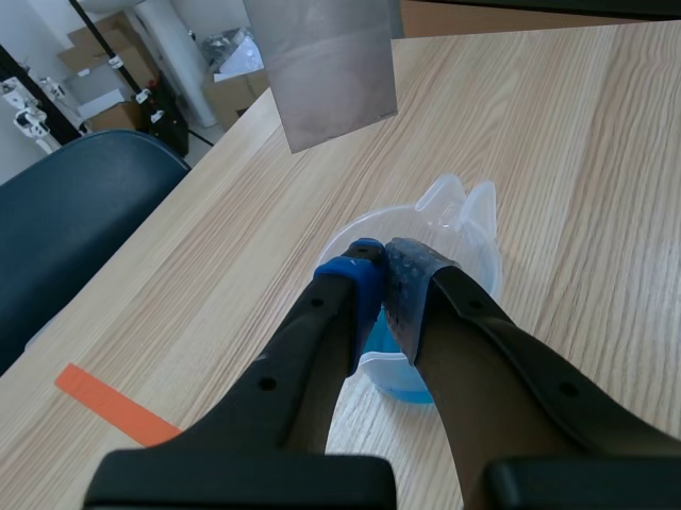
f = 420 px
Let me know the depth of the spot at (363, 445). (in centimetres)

About 24.0 centimetres.

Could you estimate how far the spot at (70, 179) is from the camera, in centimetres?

Its depth is about 46.1 centimetres.

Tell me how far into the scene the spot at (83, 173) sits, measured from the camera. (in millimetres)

Close to 465 millimetres.

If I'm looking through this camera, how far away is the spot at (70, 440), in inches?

I'd say 11.7 inches.

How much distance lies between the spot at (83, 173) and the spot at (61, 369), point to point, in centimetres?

Just about 23.1 centimetres.

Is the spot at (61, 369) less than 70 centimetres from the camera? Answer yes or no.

yes

